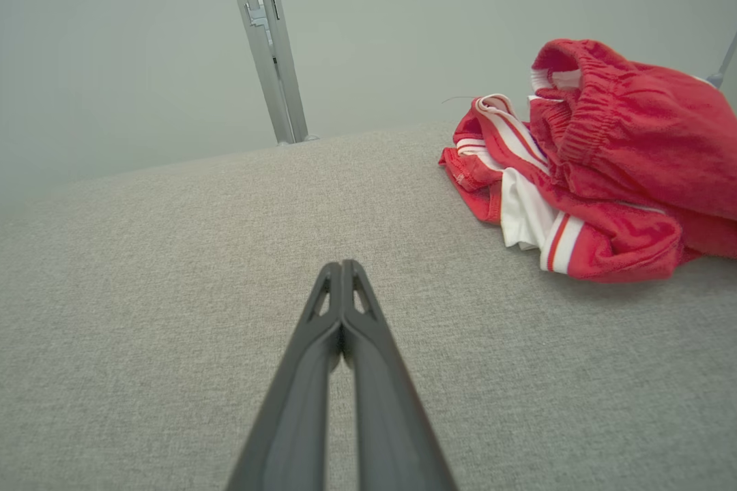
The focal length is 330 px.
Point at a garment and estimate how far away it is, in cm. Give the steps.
Position in the image: (602, 164)
Edges: (635, 204), (683, 73)
Span in the image = √((683 − 635)² + (204 − 73)²) = 140 px
Real span ≈ 6.9 cm
Depth = focal length × real span ÷ span in the image = 330 × 6.9 ÷ 140 = 16.3 cm
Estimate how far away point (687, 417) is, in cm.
13.2
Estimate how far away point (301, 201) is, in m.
0.291
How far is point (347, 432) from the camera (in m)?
0.153
